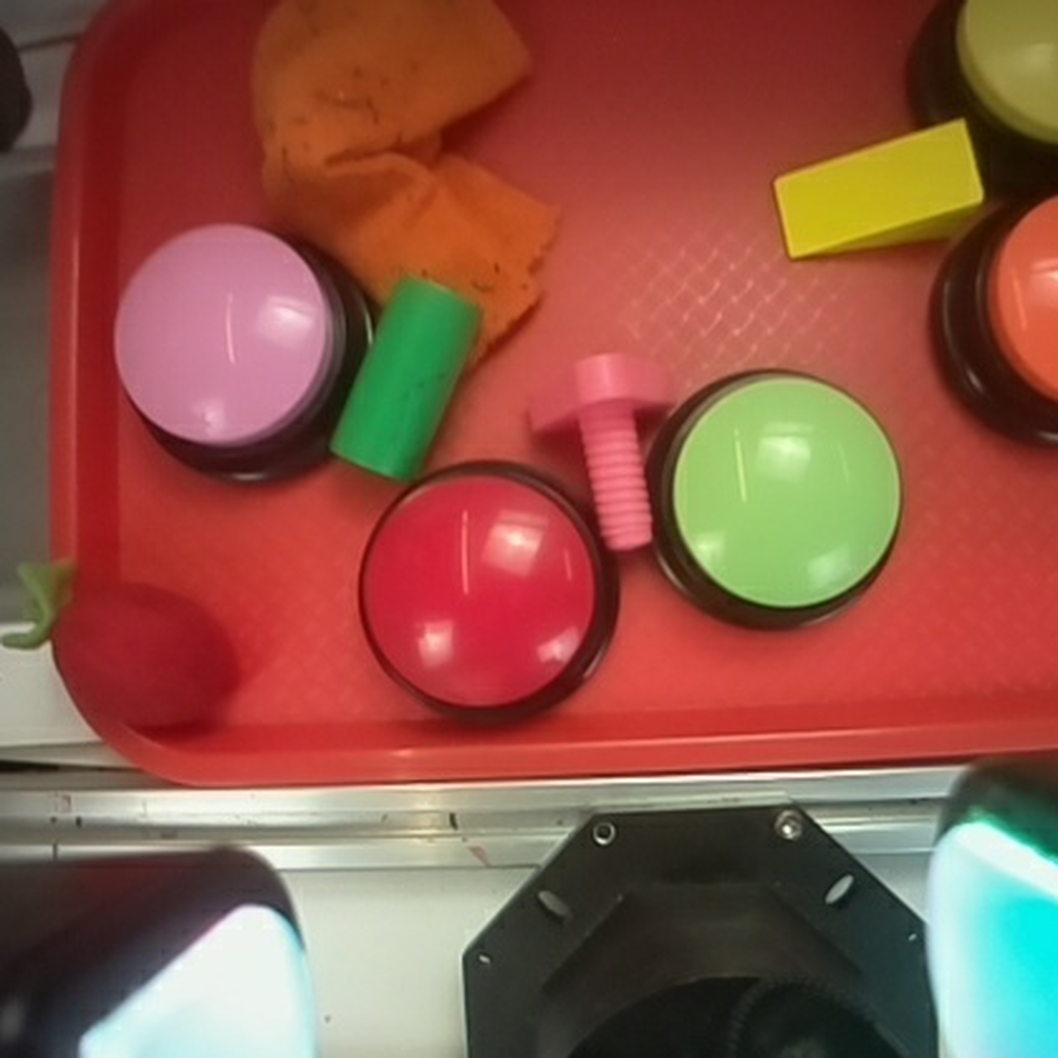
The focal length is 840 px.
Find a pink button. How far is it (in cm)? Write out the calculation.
Position in the image: (225, 339)
Endpoints: (225, 225), (225, 445)
Apparent span = 445 - 225 = 220 px
Real span ≈ 7.0 cm
Depth = focal length · real span / apparent span = 840 · 7.0 / 220 = 26.7 cm
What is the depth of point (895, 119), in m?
0.297
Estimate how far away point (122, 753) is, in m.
0.272
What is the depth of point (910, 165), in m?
0.282
